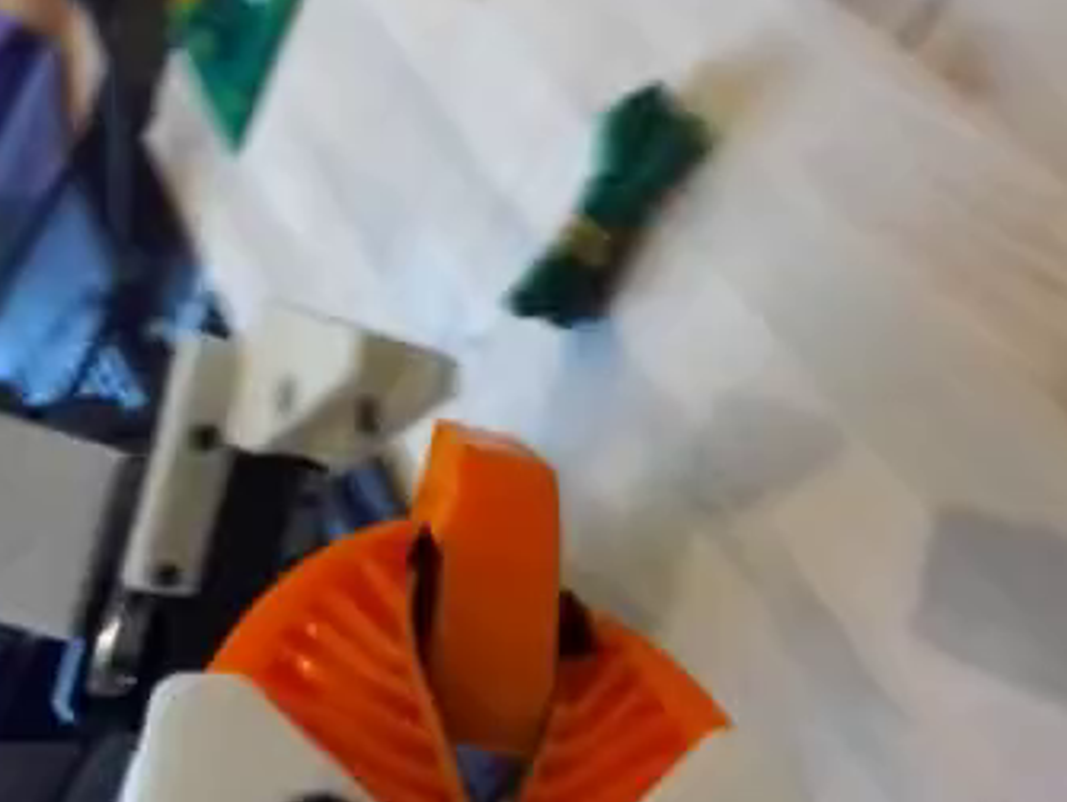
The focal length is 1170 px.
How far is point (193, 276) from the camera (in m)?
0.817
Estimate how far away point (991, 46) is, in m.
0.331
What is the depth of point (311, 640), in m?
0.169
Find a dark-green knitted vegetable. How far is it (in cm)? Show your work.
Location: (653, 132)
Edges: (538, 316), (676, 101)
Apparent size = sqrt((676 - 538)^2 + (316 - 101)^2) = 255 px
Real size ≈ 9.3 cm
Distance = focal length * real size / apparent size = 1170 * 9.3 / 255 = 42.7 cm
